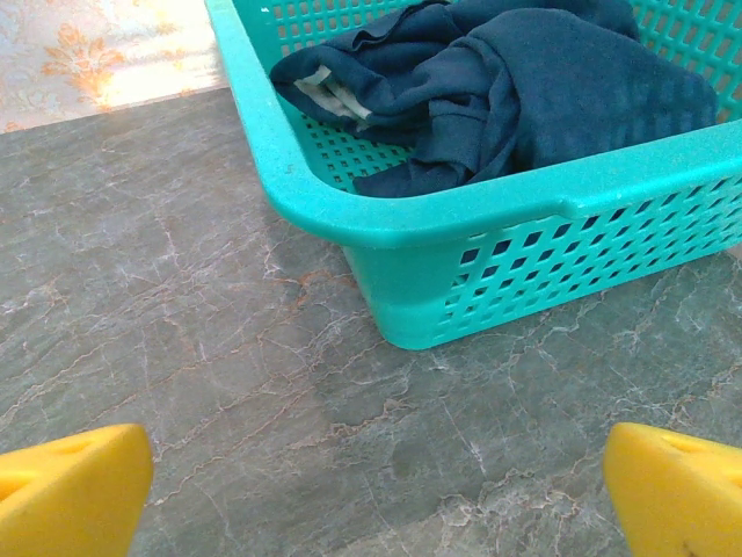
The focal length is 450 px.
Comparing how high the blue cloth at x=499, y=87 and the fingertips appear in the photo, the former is higher.
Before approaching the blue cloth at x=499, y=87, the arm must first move 52 mm to the right and 60 mm up.
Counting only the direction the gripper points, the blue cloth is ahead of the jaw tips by 141 mm.
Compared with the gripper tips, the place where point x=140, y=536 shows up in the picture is lower.
